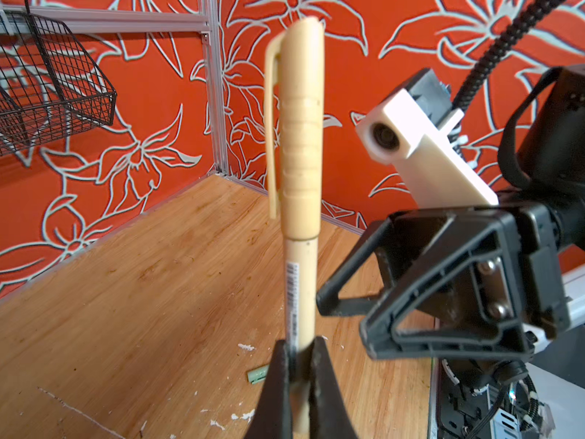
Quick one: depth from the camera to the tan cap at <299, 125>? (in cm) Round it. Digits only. 6
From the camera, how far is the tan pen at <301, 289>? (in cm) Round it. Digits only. 8
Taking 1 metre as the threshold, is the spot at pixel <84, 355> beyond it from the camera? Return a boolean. False
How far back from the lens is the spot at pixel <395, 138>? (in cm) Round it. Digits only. 15
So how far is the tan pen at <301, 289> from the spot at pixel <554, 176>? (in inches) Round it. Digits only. 7
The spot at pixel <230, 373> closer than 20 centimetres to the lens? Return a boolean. False
